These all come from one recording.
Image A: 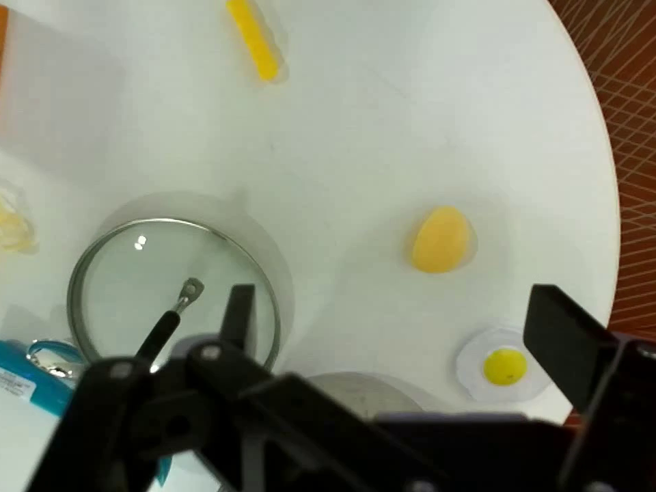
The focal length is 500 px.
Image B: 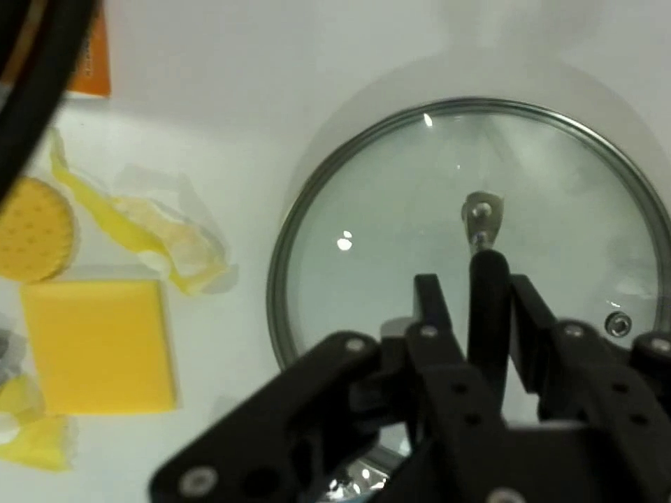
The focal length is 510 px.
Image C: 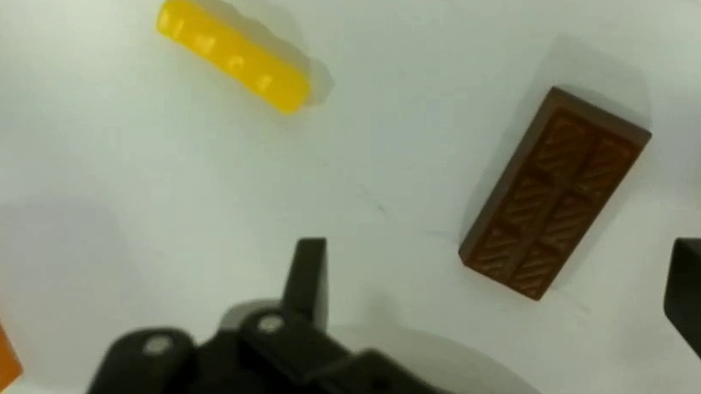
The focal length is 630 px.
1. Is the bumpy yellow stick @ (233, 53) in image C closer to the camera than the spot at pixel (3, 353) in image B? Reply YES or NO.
YES
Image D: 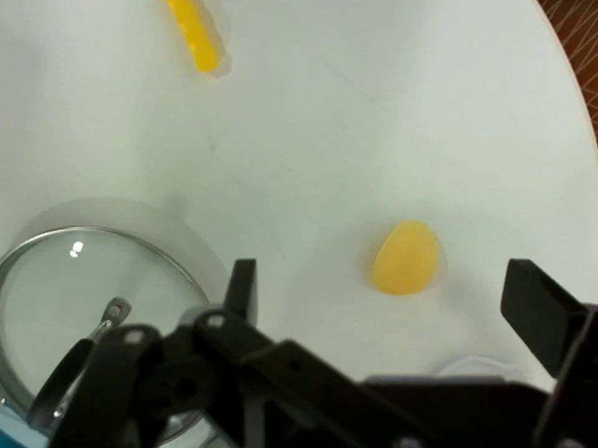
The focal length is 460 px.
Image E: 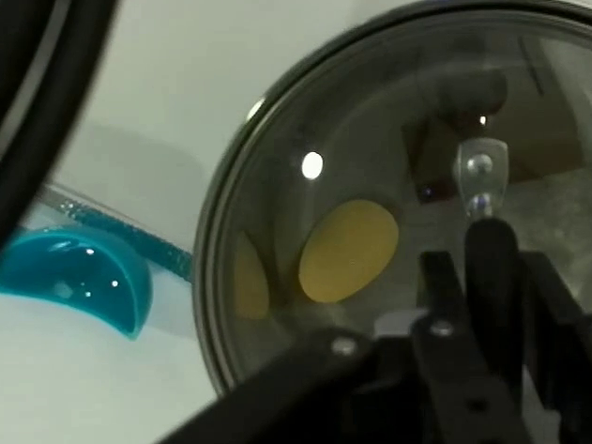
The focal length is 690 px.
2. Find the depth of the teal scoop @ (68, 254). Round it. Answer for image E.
12 in
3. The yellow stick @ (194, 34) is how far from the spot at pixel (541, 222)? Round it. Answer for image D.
9 in
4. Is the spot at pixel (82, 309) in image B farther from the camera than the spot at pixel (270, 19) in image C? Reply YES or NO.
YES
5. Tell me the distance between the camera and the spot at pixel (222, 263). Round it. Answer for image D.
12 in
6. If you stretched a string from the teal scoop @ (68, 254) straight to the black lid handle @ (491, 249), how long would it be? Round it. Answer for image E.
8 in
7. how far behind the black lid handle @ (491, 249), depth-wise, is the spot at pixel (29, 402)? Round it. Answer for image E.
8 in
